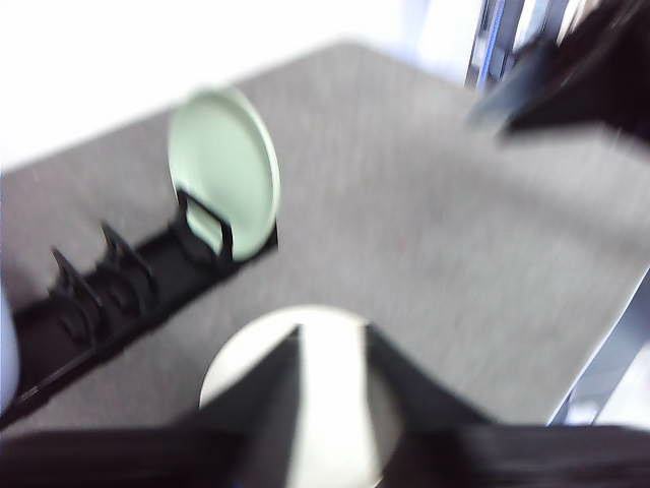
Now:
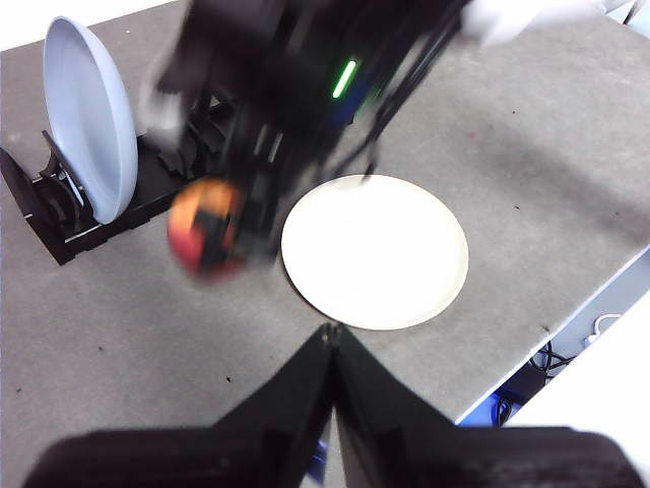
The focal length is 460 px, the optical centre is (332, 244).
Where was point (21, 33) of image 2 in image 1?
out of view
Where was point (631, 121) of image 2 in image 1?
[554, 214]
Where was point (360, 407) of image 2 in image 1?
on the gripper
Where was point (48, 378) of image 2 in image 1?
out of view
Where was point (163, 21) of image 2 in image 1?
[76, 163]
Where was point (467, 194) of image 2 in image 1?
[403, 315]
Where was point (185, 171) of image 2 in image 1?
[88, 336]
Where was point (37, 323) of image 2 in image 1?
out of view
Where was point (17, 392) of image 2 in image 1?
out of view
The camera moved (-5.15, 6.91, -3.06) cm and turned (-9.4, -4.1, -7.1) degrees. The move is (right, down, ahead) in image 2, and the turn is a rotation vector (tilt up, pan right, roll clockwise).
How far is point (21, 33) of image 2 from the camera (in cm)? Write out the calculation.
In image 1: out of view, so can't triangulate
Depth by eye: about 69.1 cm
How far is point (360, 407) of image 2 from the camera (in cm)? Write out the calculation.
In image 1: it moves with the camera, so can't triangulate
Depth by eye: about 8.4 cm
